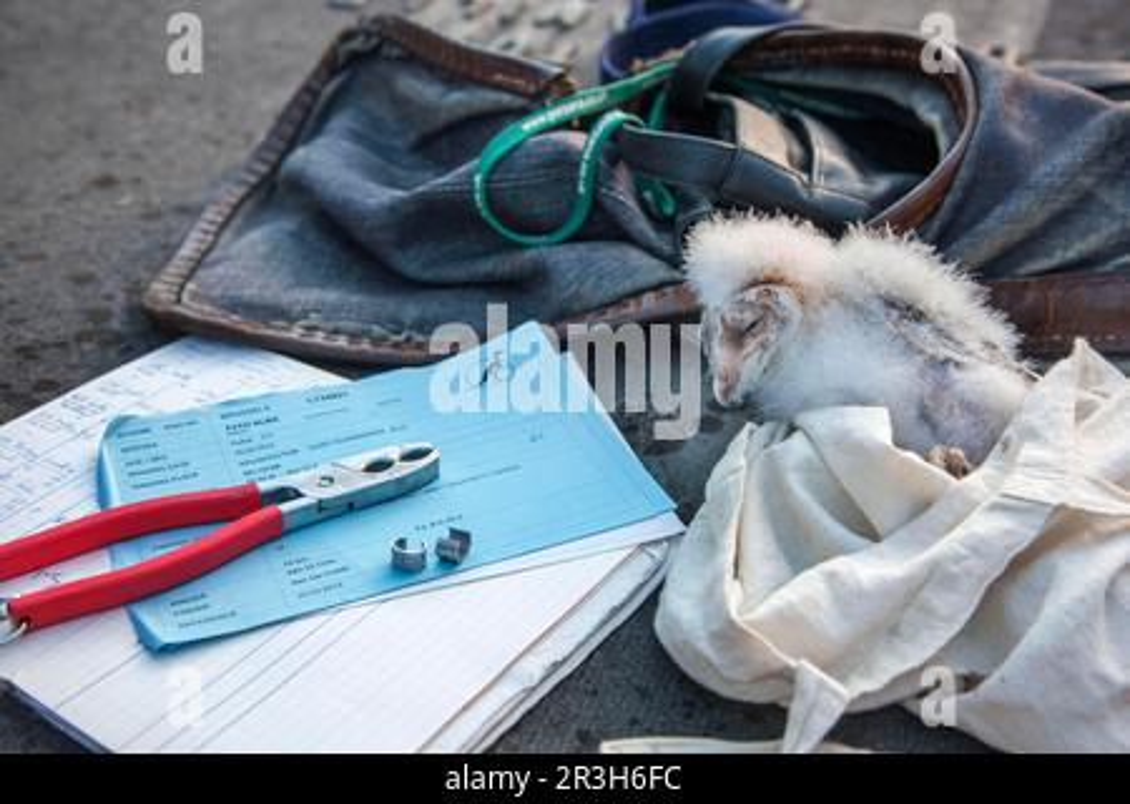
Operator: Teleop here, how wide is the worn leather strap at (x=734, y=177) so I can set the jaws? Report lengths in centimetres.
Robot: 2.4 cm
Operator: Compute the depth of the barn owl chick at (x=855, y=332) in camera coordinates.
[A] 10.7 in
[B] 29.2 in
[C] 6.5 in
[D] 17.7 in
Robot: [B] 29.2 in
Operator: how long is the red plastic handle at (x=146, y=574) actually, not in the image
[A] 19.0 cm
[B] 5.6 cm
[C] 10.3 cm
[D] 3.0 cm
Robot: [C] 10.3 cm
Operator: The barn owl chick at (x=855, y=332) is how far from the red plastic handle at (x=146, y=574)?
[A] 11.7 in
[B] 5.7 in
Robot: [A] 11.7 in
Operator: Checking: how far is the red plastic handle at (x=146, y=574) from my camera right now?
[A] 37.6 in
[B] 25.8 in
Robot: [B] 25.8 in
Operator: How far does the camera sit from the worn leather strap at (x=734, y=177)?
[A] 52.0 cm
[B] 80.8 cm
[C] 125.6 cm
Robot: [B] 80.8 cm
